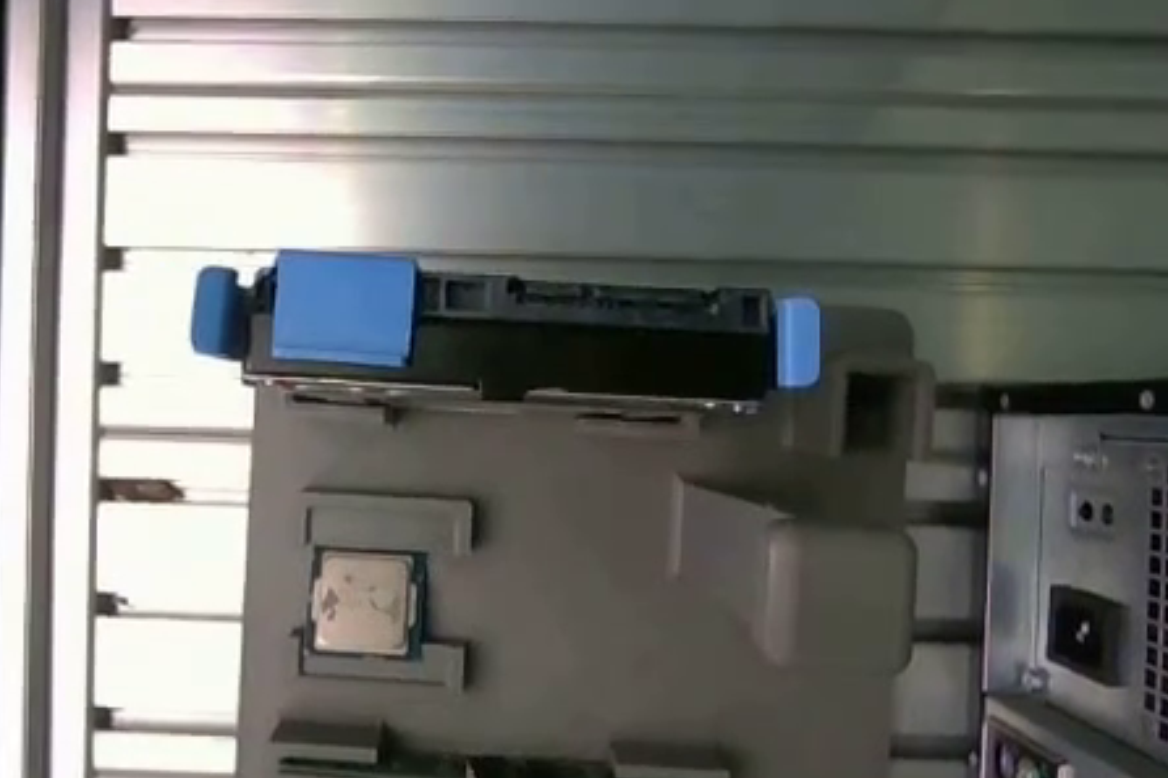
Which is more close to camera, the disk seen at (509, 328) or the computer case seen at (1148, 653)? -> The disk
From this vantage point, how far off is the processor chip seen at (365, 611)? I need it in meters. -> About 0.338 meters
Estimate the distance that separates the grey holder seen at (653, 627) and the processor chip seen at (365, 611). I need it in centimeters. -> About 9.6 centimeters
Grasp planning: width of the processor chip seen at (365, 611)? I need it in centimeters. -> About 3.6 centimeters
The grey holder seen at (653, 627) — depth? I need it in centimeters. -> About 34.6 centimeters
